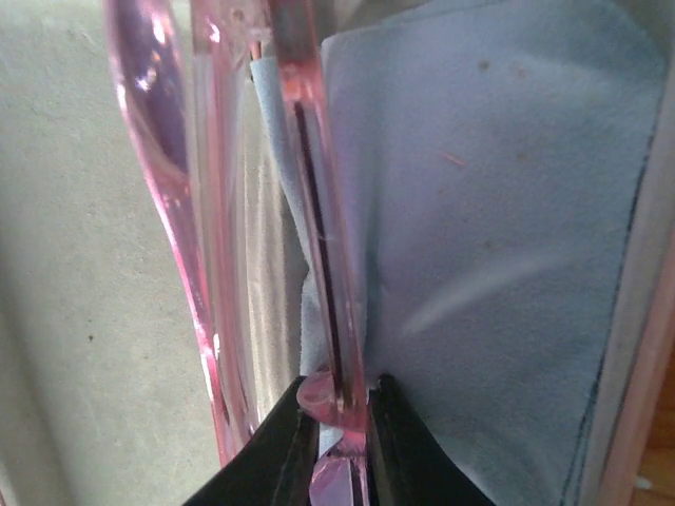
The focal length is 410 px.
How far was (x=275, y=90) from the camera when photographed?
0.072 m

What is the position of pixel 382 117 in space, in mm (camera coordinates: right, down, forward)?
(7, -22, 67)

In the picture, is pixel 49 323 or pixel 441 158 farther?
pixel 49 323

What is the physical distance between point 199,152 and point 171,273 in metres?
0.031

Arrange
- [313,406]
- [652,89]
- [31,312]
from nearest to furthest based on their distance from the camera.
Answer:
[652,89]
[313,406]
[31,312]

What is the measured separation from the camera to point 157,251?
96 mm

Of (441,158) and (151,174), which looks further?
(151,174)

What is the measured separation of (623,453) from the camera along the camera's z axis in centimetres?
6.4

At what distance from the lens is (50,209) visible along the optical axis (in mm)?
96

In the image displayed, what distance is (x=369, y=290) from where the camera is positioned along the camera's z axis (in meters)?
0.078

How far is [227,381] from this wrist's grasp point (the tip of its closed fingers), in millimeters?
29

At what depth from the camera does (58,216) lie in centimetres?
9.7

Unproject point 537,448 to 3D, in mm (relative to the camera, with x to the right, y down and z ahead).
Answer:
(35, 34, 71)

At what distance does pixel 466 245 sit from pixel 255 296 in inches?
1.90

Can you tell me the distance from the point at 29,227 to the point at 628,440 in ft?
0.421

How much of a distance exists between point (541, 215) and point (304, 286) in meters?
0.046

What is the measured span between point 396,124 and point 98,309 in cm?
8.6

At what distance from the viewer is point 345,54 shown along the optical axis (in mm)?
66

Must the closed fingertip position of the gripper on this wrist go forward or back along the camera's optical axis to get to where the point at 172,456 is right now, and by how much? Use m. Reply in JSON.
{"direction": "forward", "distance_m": 0.018}

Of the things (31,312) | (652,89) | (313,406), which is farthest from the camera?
(31,312)

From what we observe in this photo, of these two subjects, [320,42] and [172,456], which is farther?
[172,456]

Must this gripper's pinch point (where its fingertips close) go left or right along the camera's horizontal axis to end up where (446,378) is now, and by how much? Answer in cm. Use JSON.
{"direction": "right", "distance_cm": 1.9}

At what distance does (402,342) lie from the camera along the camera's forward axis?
7.8cm

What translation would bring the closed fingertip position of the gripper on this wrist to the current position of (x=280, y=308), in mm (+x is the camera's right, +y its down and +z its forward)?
(-14, -20, -4)

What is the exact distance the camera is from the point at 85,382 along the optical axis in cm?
10.9

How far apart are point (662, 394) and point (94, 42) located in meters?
0.117

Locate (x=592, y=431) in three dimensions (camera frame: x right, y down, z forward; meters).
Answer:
(0.041, 0.029, 0.065)
